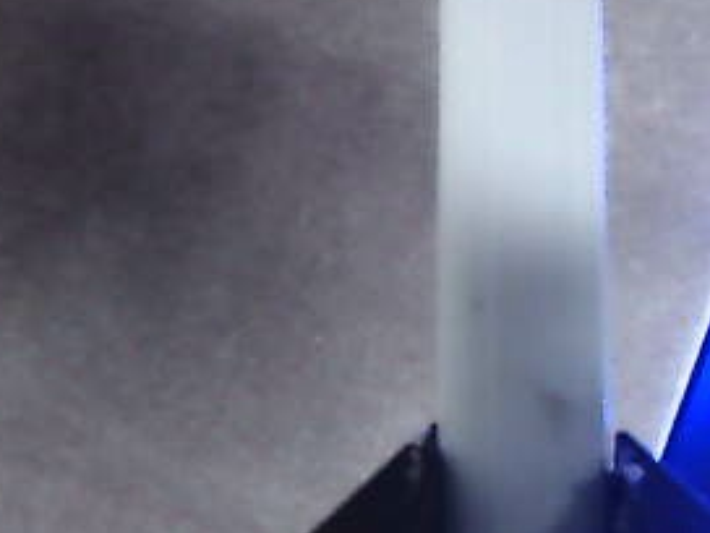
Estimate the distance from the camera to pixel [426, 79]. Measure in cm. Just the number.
23.8

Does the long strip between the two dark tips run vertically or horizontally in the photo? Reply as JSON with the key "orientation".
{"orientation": "vertical"}

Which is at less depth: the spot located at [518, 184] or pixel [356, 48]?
spot located at [518, 184]

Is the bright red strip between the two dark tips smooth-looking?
The strip between the dark tips is whitish, not red, and it looks mostly smooth.

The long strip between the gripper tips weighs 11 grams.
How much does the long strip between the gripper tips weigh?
It weighs 11 grams.

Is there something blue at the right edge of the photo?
Yes, there is.

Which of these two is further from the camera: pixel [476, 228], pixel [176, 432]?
pixel [176, 432]

